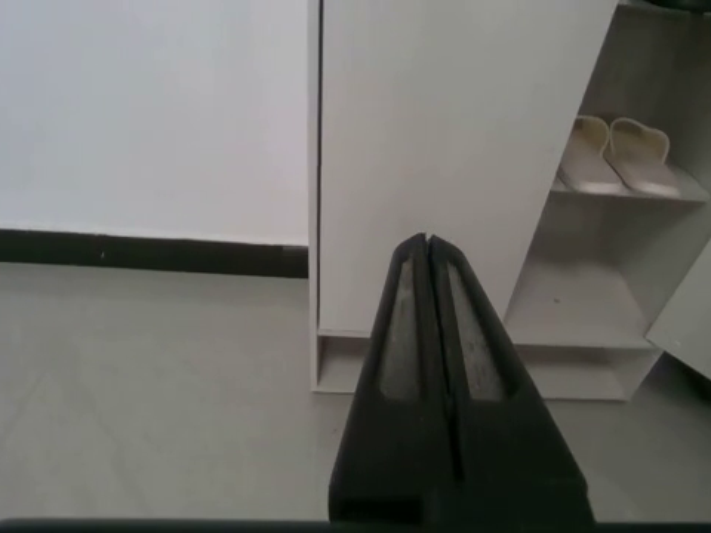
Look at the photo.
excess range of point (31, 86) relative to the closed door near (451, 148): 0.228m
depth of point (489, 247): 0.491m
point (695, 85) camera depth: 0.559m
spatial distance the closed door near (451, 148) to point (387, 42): 0.105m
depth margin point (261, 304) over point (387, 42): 0.413m
